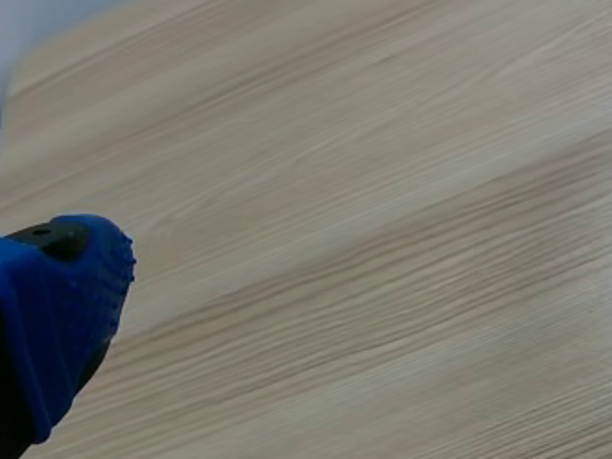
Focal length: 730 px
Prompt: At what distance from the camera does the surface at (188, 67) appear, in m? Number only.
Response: 0.567

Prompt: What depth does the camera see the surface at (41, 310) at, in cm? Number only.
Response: 9.5

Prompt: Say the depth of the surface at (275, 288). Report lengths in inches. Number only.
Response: 15.6

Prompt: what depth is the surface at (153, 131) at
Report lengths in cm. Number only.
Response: 53.1

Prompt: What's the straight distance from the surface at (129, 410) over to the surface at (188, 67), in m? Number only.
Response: 0.285

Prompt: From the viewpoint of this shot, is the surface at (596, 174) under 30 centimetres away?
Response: nope

